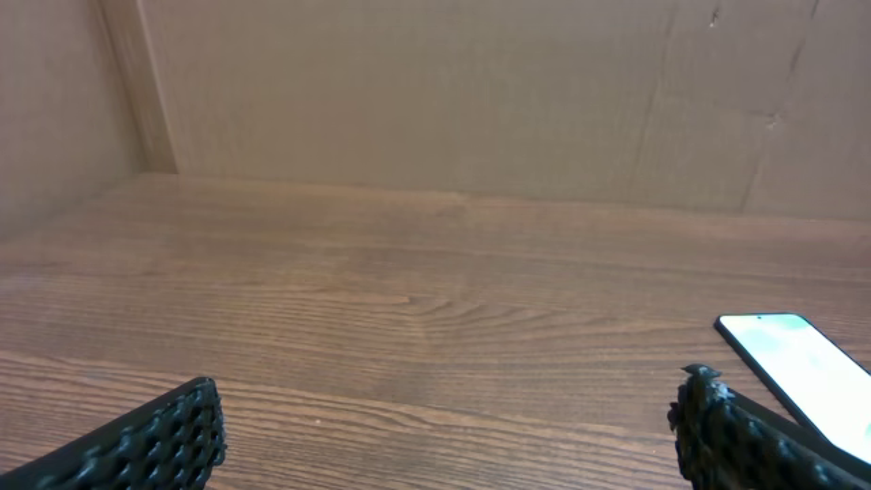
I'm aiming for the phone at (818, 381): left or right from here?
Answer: Right!
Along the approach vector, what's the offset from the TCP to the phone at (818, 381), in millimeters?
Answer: 169 millimeters forward.
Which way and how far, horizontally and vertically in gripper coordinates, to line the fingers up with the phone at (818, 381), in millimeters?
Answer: 275 millimeters right, then 153 millimeters down.
